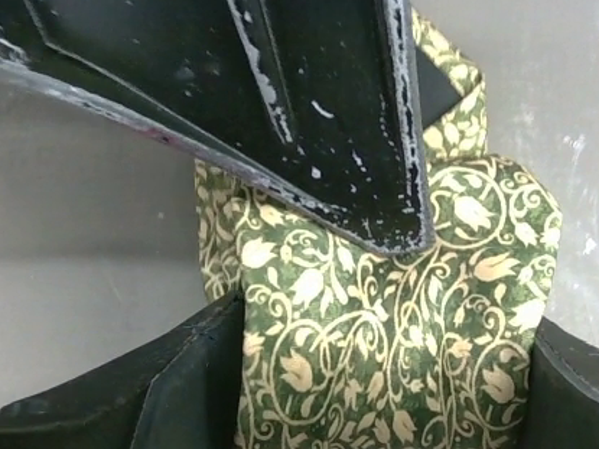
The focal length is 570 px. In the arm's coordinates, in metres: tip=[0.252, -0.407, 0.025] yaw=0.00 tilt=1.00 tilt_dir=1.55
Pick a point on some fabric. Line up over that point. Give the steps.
Fabric: pixel (386, 365)
Spot straight below the gripper: (366, 303)
Error right in the image ≈ 0.003 m
Error up in the image ≈ -0.012 m
Image right, in the arm's axes = (cos(yaw), sin(yaw)) = (cos(0.00), sin(0.00)) = (1.000, 0.000)
Image up, in the arm's axes = (-sin(yaw), cos(yaw)) = (0.000, 1.000)
Move = error right · image right + error up · image up = 0.003 · (1.000, 0.000) + (-0.012) · (0.000, 1.000) = (0.003, -0.012) m
New position = tip + move = (0.252, -0.407) + (0.003, -0.012) = (0.255, -0.419) m
Length of the move = √(0.003² + (-0.012)²) = 0.012 m
Lined up before moving (within 0.02 m)? 0.012 < 0.02, so yes
